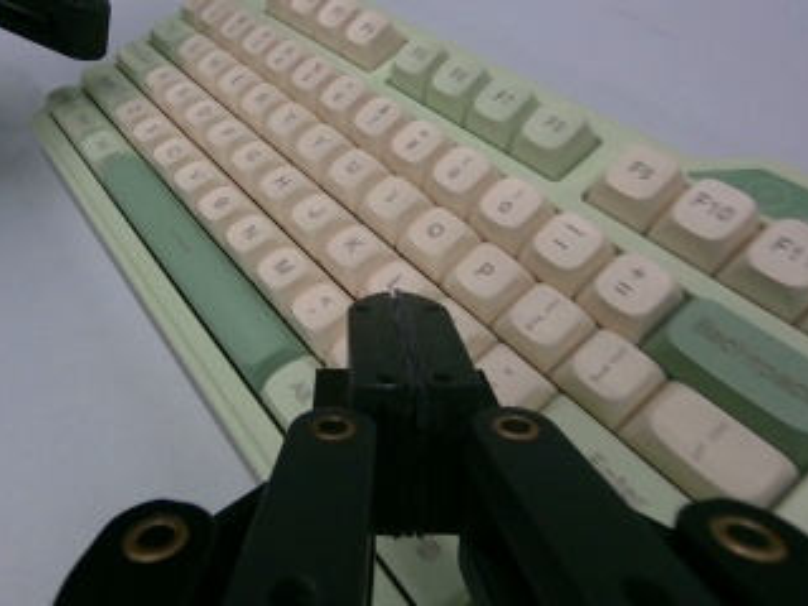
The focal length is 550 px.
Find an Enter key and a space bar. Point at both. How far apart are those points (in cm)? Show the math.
Enter key: pixel (781, 395), depth ≈ 10.7 cm
Space bar: pixel (253, 337), depth ≈ 14.9 cm
Offset in the image plane ≈ 11.1 cm
Depth offset = 14.9 - 10.7 = 4.2 cm
Total distance = sqrt(offset in the image plane^2 + depth offset^2) = sqrt(11.1^2 + 4.2^2) = 11.9 cm
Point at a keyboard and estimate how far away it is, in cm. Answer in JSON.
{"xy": [311, 162], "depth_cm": 18.0}
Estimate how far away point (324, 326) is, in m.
0.14
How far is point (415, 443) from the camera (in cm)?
7.5
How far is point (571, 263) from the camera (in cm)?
13.4
